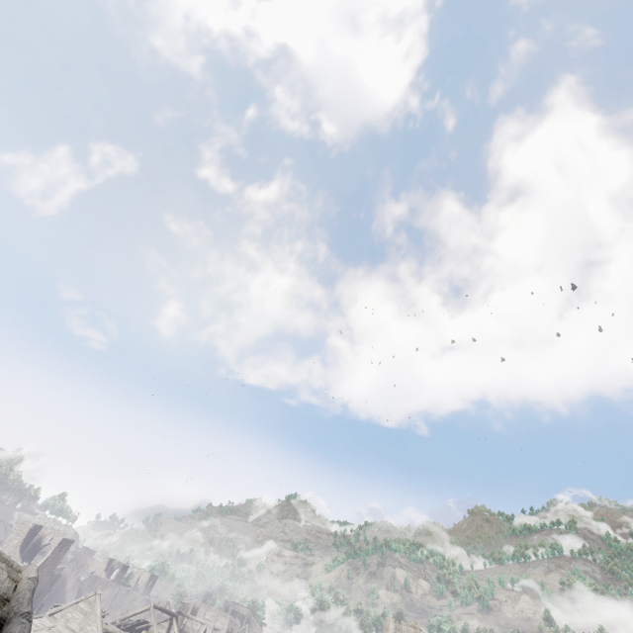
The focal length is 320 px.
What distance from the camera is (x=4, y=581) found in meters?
10.5

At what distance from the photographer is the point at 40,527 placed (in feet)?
162

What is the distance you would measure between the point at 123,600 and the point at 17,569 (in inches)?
3322

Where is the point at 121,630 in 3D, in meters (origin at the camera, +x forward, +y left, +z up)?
(36.47, 22.51, -36.18)

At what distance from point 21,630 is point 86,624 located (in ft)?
116

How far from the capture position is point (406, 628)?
2753 centimetres

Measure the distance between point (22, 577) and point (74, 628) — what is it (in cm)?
2986

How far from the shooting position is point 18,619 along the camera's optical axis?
24.2 feet

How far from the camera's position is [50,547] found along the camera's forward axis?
159 feet

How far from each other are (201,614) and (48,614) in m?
35.2

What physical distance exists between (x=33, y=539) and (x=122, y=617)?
23.8m

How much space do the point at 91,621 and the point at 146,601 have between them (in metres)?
56.3

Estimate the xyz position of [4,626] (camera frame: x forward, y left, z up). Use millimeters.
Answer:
(7512, 7406, -7359)

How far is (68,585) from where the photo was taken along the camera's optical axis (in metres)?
63.3

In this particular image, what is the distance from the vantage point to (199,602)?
202 ft

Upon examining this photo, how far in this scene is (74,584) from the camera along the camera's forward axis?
63594 mm

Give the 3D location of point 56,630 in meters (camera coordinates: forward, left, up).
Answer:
(29.56, 24.25, -29.33)

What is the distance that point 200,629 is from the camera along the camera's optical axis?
176ft
